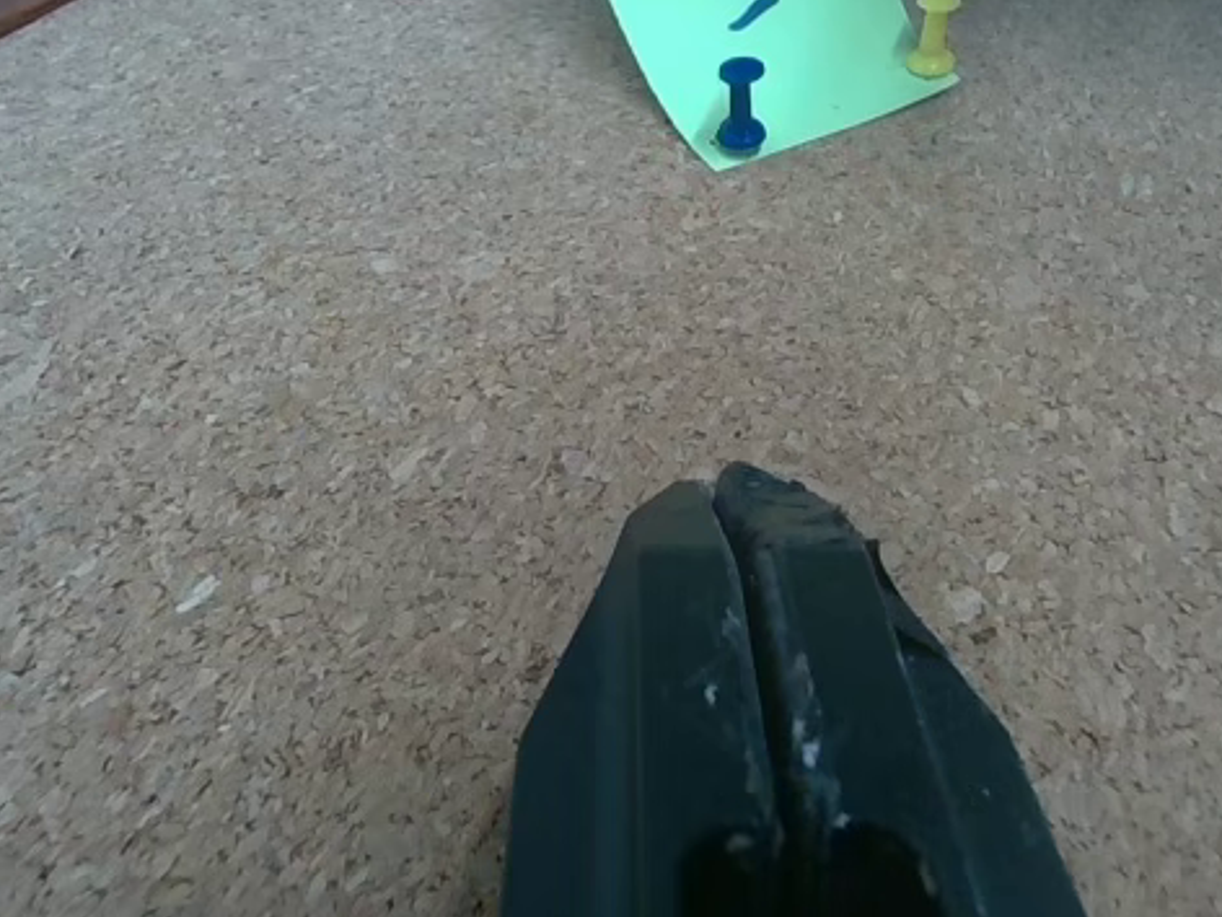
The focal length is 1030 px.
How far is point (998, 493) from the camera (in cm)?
11.3
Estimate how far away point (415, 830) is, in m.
0.086
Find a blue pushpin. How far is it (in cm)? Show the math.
Location: (744, 104)
Edges: (740, 58), (740, 154)
Apparent size = 154 − 58 = 96 px
True size ≈ 1.4 cm
Distance from the camera = focal length × true size ÷ apparent size = 1030 × 1.4 ÷ 96 = 15.0 cm
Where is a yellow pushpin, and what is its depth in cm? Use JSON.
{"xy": [935, 29], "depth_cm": 16.9}
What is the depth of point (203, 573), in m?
0.103
